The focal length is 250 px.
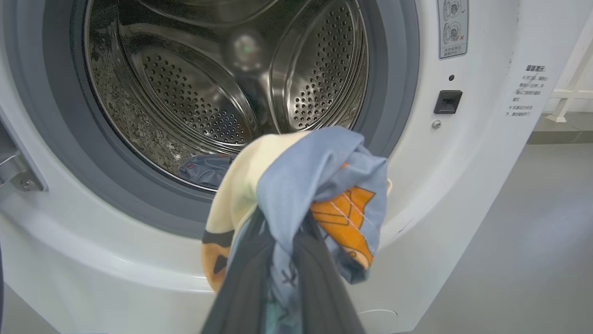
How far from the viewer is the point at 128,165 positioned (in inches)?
10.54

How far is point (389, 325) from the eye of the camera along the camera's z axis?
0.436 meters

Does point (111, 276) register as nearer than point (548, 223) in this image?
Yes

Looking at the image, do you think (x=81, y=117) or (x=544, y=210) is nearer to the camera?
(x=81, y=117)

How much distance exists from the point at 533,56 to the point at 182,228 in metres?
0.361

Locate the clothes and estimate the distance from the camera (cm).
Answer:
[320, 184], 8.7 cm

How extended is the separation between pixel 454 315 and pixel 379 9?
1.912 ft

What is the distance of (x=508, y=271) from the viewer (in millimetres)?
582

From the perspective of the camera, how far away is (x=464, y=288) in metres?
0.549

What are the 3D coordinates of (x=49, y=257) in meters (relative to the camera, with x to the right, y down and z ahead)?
(-0.253, 0.093, 0.241)

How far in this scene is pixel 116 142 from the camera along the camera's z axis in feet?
0.870

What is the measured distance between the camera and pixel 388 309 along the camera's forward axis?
0.399m

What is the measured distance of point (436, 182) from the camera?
0.266m

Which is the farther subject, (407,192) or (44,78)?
(407,192)

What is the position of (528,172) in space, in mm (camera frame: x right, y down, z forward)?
(881, 20, 934)

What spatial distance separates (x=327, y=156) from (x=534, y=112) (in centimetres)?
25.5

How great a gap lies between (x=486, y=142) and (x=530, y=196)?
83.7 centimetres

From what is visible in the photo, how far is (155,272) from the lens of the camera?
0.963ft

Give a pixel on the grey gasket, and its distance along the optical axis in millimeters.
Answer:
(397, 82), 208 millimeters
